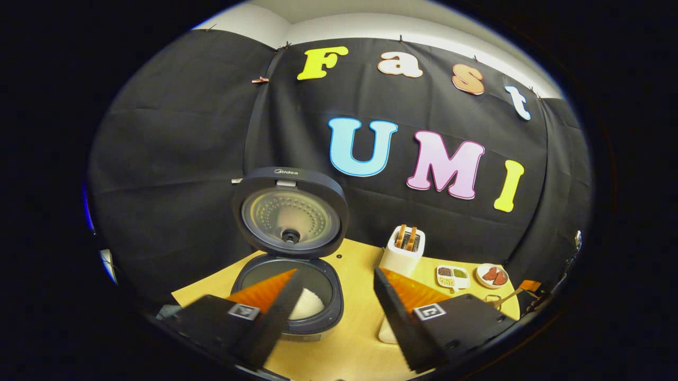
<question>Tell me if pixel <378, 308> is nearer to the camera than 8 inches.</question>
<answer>No.</answer>
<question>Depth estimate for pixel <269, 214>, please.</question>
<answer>31.6 centimeters.</answer>
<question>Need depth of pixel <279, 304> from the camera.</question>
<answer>8.1 centimeters.</answer>
